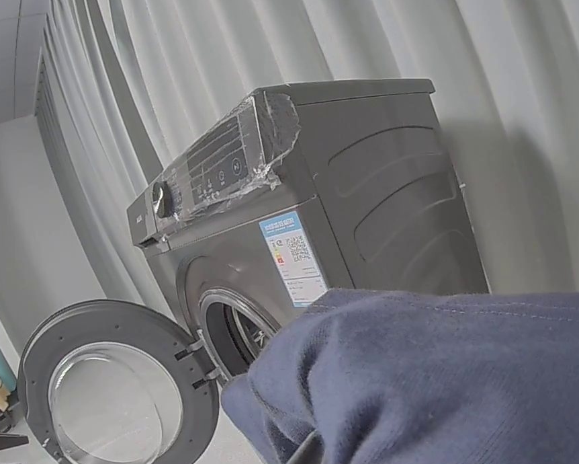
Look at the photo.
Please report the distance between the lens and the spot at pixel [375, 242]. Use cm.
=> 41.8 cm
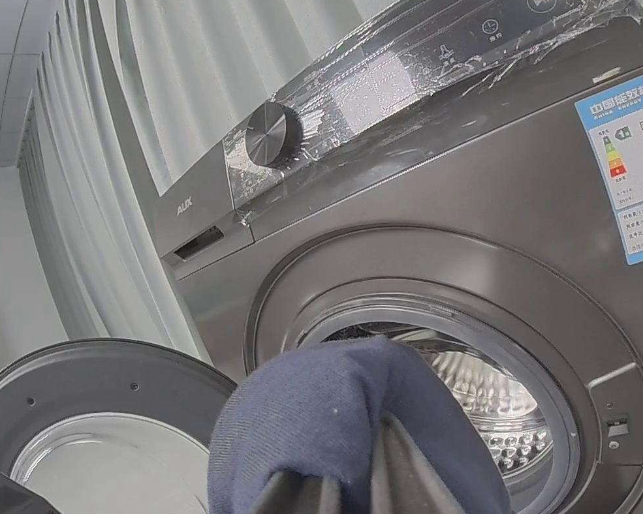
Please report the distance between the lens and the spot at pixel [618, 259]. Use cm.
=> 17.2 cm
